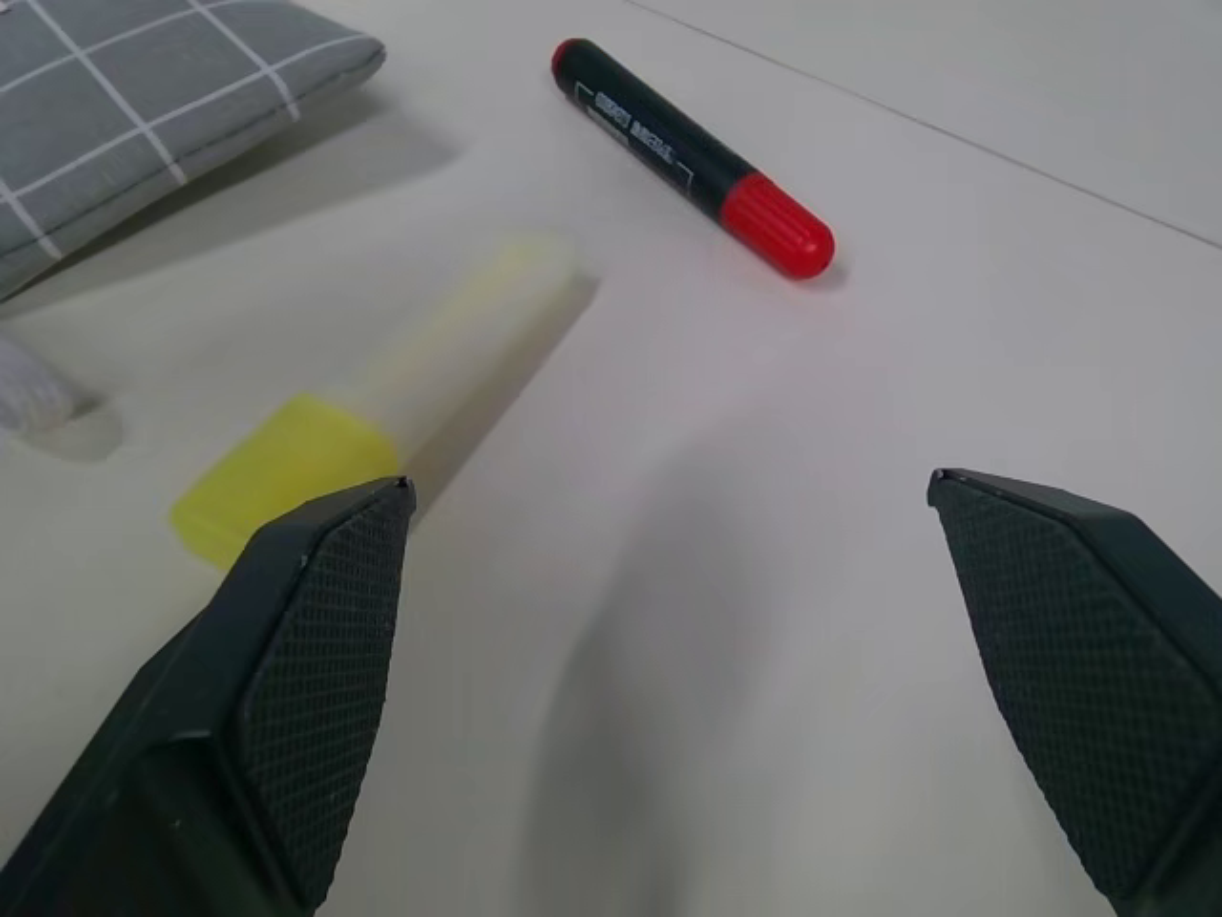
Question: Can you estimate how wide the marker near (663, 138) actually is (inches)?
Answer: 0.7 inches.

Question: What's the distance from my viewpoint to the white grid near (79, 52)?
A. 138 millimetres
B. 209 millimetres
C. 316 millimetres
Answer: B

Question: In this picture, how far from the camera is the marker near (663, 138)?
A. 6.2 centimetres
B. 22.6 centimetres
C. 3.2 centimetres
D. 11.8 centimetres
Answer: B

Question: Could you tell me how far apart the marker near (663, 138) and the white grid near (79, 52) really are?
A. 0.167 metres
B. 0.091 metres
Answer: A

